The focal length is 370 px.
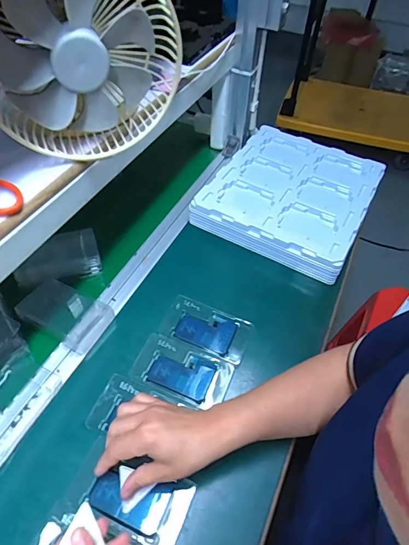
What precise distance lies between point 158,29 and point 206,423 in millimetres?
423

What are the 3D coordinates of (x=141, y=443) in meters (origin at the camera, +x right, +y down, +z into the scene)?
(-0.063, 0.172, 0.373)

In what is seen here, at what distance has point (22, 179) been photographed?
1.355 feet

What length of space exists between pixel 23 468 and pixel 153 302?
26.5cm

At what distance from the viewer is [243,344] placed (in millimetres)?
535

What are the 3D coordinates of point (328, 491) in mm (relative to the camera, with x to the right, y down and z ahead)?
(103, 182, 308)

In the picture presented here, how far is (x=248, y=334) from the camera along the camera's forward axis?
54.7 centimetres

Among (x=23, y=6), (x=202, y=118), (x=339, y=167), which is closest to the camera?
(x=23, y=6)

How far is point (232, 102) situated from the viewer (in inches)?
30.41

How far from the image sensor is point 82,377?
19.71 inches

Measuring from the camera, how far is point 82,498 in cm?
40.2

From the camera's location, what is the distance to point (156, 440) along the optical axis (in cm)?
37.6

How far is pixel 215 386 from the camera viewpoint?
49.6 cm

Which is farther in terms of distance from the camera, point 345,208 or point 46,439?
point 345,208

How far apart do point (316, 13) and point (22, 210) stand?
264.4 cm

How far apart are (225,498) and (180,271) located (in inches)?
13.32

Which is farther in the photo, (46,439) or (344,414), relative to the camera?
(46,439)

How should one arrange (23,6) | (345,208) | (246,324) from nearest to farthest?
1. (23,6)
2. (246,324)
3. (345,208)

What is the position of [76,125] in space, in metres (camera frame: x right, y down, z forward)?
(-0.146, -0.168, 0.423)

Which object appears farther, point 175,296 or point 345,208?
point 345,208

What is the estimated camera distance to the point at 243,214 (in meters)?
0.650

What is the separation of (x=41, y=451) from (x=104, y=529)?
0.151m

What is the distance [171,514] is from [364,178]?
0.651m
